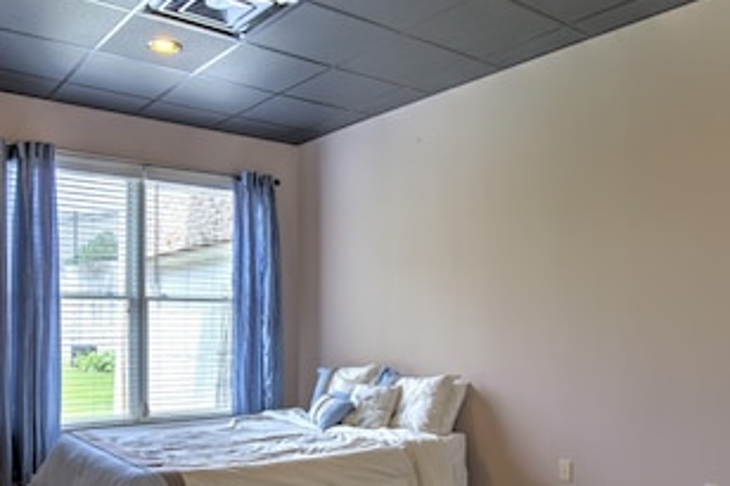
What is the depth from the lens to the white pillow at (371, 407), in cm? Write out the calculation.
Edge pixels: (348, 399), (399, 399)
Actual span across the line of sight ≈ 31.4 cm
Span in pixels = 399 - 348 = 51 px
Focal length ≈ 730 px
Distance from the camera = focal length · actual span / span in pixels = 730 · 31.4 / 51 = 449.5 cm
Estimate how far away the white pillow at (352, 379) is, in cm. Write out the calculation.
Edge pixels: (327, 382), (378, 375)
Actual span across the line of sight ≈ 34.2 cm
Span in pixels = √((378 - 327)² + (382 - 375)²) = 51 px
Distance from the camera = focal length · actual span / span in pixels = 730 · 34.2 / 51 = 489.5 cm
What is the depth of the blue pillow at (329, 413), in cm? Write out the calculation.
Edge pixels: (310, 410), (354, 410)
Actual span across the line of sight ≈ 27.0 cm
Span in pixels = 354 - 310 = 44 px
Distance from the camera = focal length · actual span / span in pixels = 730 · 27.0 / 44 = 448.0 cm
